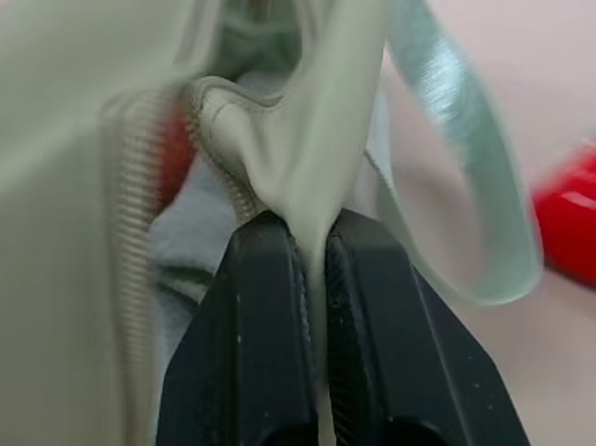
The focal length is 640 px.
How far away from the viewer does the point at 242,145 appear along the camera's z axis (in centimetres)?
9.1

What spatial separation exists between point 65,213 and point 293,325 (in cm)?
4.5

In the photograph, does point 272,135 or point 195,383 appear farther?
point 272,135

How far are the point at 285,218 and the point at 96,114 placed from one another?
3.5cm

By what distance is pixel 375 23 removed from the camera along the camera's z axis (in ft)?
0.368

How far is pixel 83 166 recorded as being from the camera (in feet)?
0.306

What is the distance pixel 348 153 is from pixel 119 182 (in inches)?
1.33

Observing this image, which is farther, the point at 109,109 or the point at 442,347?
the point at 109,109

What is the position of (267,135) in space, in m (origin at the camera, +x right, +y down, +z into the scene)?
(-0.005, -0.013, 0.093)

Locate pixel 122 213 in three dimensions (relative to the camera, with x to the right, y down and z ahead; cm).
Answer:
(-2.6, -0.1, 9.4)

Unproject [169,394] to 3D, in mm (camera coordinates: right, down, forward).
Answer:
(-13, 17, 65)

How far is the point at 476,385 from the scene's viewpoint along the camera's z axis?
0.218 ft

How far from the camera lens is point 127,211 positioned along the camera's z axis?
9.4cm

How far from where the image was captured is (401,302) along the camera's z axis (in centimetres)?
7.1

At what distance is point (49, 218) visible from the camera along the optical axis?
94mm

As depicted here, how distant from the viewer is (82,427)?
0.101 m

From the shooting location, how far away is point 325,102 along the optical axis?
9.5 centimetres

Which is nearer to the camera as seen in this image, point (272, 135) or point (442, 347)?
point (442, 347)

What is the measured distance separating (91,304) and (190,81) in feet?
0.128

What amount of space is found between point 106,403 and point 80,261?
22 millimetres

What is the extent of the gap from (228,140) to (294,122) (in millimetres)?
10
